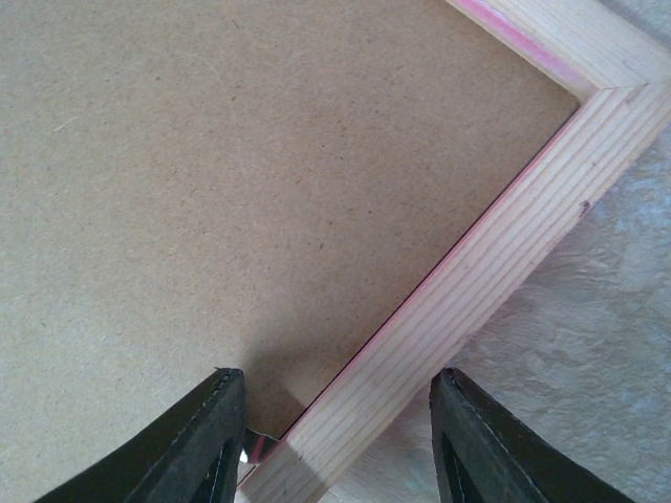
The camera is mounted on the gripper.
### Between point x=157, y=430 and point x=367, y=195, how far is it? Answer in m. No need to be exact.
0.07

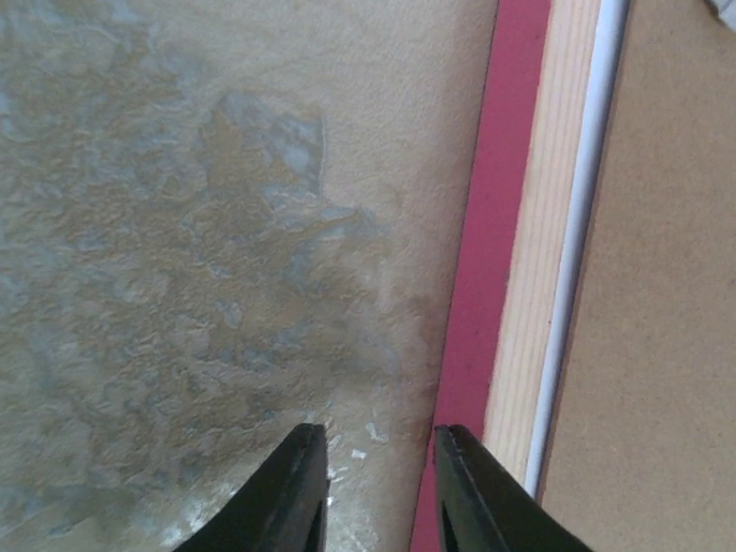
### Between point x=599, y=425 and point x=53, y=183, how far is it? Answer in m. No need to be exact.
0.15

